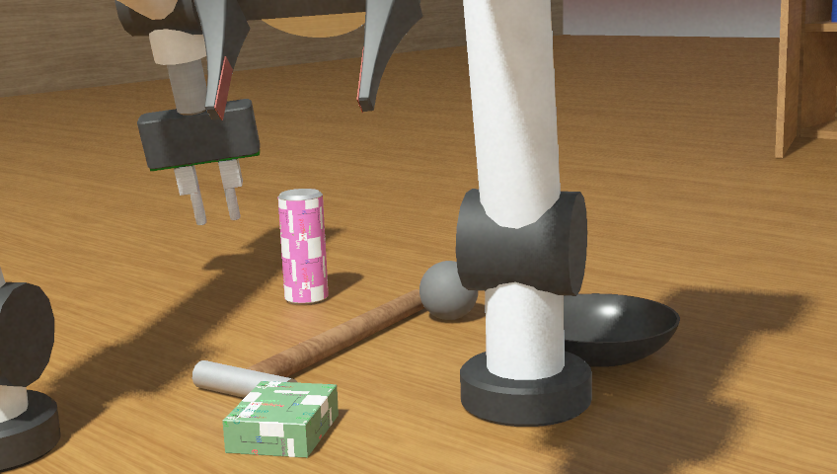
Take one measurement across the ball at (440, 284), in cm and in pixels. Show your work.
Physical span: about 6.5 cm
Edge pixels: (428, 268), (463, 315)
Span in the image = sqrt((463 - 428)^2 + (315 - 268)^2) = 59 px
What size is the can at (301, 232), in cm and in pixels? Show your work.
Physical span: about 13.8 cm
Edge pixels: (299, 188), (306, 304)
Span in the image = sqrt((306 - 299)^2 + (304 - 188)^2) = 116 px
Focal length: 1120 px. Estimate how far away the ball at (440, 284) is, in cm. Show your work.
Depth = focal length * physical span / span in the image = 1120 * 6.5 / 59 = 123.4 cm
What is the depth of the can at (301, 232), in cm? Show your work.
Depth = focal length * physical span / span in the image = 1120 * 13.8 / 116 = 133.2 cm
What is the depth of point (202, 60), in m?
4.585
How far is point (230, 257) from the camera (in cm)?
158.4
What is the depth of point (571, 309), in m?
1.196
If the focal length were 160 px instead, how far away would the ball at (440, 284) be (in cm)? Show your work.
Depth = focal length * physical span / span in the image = 160 * 6.5 / 59 = 17.6 cm
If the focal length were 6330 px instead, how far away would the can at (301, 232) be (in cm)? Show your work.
Depth = focal length * physical span / span in the image = 6330 * 13.8 / 116 = 753.1 cm
